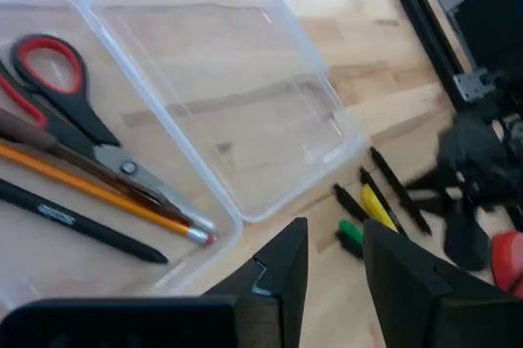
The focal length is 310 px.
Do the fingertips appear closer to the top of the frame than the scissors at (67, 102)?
no
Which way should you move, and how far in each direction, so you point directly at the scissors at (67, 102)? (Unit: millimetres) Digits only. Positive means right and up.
(-174, 31)
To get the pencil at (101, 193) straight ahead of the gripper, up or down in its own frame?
down
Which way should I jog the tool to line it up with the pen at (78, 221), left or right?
left
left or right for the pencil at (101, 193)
left
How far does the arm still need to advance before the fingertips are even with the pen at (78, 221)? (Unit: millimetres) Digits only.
78
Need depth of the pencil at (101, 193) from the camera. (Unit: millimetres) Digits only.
210
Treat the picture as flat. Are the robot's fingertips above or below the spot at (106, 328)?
above
